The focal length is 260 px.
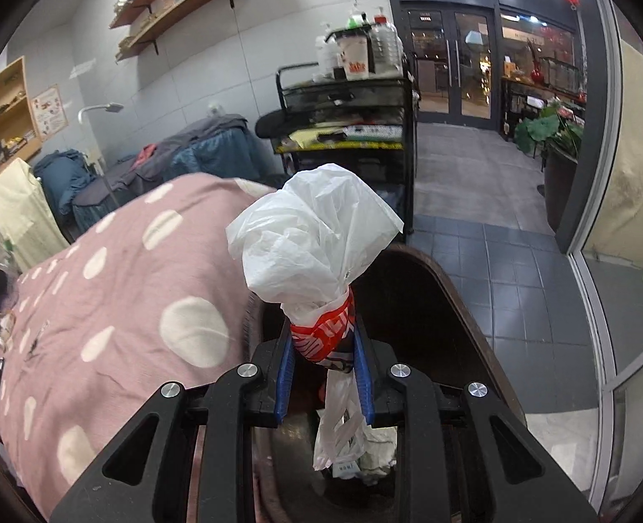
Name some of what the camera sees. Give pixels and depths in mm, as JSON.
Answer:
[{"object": "black trolley", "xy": [349, 131], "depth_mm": 544}, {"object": "crumpled white plastic bag", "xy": [311, 248], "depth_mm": 96}, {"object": "open dark brown trash bin", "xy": [449, 307], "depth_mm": 234}]

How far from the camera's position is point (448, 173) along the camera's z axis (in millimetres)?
2067

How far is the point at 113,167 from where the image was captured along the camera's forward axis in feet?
5.358

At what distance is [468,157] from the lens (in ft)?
7.539

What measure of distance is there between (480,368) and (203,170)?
1.067m

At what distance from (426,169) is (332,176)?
7.936 ft

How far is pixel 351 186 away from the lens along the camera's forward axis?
0.112m

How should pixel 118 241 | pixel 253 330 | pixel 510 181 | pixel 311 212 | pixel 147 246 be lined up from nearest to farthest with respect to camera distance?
pixel 311 212 < pixel 253 330 < pixel 147 246 < pixel 118 241 < pixel 510 181

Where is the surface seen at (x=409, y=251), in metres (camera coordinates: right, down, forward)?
(0.102, -0.011, 0.285)

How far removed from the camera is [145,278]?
9.92 inches

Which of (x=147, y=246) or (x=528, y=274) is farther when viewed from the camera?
(x=528, y=274)

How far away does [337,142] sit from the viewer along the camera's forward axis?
536 millimetres

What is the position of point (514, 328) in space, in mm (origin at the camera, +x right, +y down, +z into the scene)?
(775, 272, 799)

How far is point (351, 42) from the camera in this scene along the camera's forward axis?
0.447m

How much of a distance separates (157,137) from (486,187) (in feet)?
8.869

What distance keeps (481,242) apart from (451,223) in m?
0.232

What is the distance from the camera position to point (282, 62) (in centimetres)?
92.9

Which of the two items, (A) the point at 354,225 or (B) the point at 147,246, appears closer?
(A) the point at 354,225
